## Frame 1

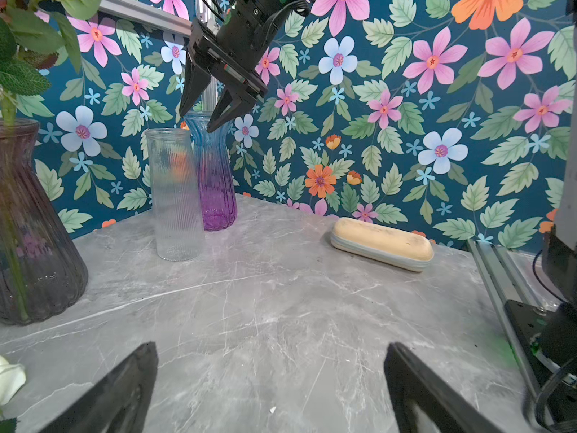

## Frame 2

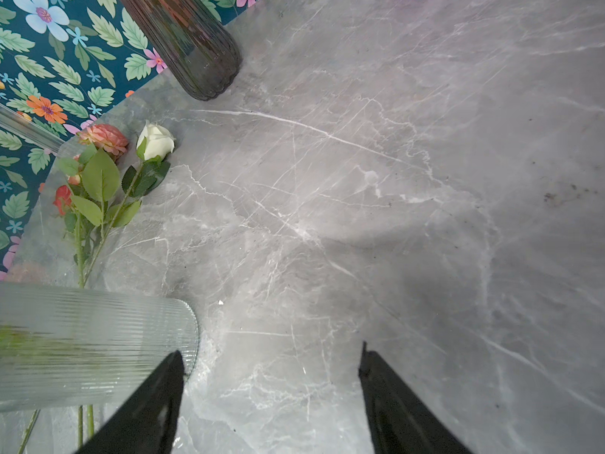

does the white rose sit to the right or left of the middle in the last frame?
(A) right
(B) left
B
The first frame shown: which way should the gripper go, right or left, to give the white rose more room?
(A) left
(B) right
B
